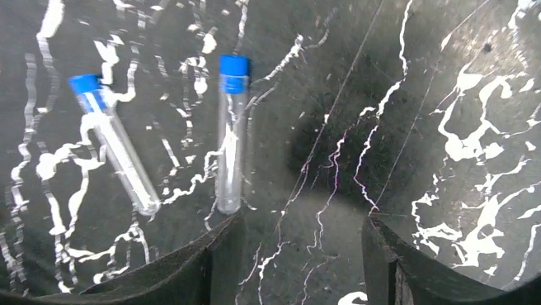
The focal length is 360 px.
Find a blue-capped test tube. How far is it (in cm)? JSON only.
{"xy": [111, 133], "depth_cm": 20.6}
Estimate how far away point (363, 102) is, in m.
0.17
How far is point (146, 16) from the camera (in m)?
0.18
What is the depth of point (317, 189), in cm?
19.2
